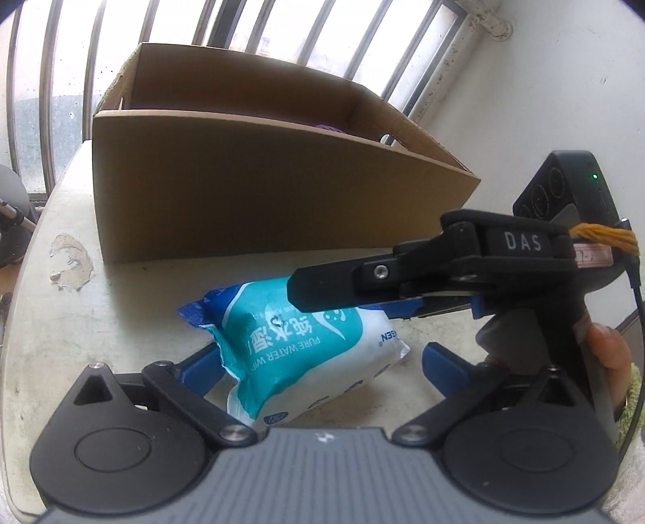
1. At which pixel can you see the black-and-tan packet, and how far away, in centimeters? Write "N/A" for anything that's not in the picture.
N/A
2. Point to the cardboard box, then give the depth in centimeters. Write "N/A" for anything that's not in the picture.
<262, 194>, 22.3 cm
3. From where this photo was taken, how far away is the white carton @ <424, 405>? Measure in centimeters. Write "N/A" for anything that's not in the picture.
N/A
